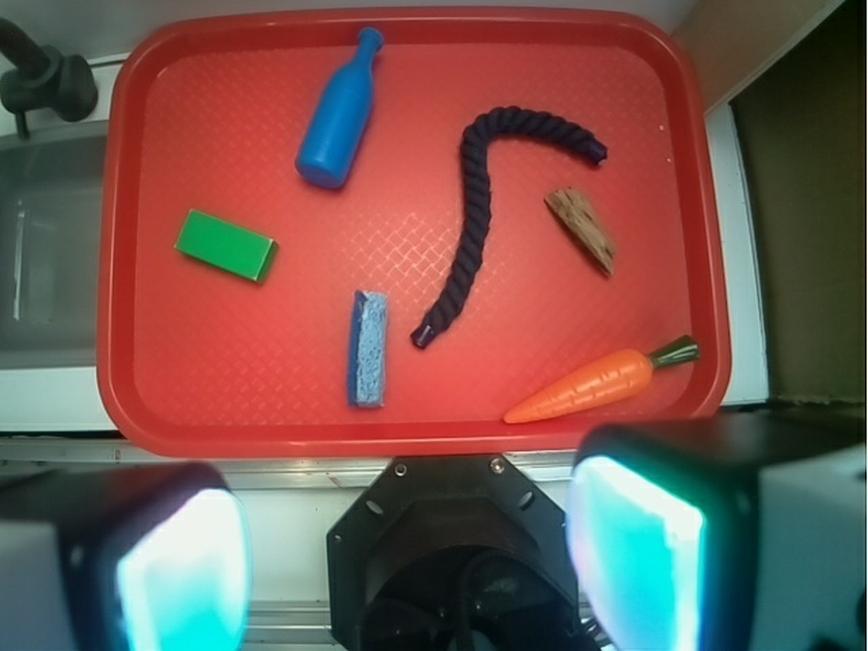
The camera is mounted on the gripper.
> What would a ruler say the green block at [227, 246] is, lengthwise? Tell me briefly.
Roughly 64 mm at its longest.
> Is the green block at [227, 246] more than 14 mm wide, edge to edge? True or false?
True.
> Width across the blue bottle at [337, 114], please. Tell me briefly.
Approximately 32 mm.
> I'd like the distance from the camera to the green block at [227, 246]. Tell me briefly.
Somewhere near 289 mm.
